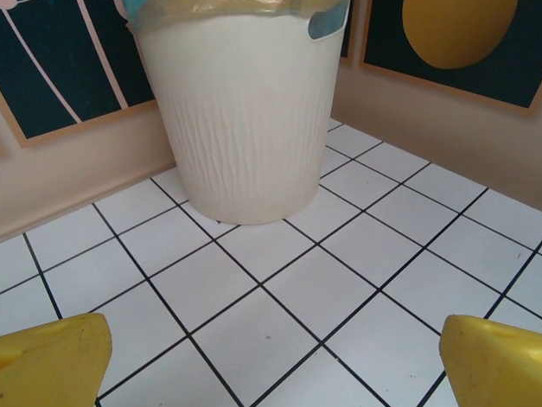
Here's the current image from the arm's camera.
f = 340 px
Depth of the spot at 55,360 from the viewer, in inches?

2.9

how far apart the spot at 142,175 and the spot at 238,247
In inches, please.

10.2

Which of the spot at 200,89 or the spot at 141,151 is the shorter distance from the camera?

spot at 200,89

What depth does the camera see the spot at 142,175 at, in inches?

23.8

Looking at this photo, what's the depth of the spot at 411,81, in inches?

25.3

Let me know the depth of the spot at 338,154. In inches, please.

24.9

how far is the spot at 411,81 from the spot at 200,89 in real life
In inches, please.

17.7

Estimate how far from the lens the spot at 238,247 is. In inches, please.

18.1

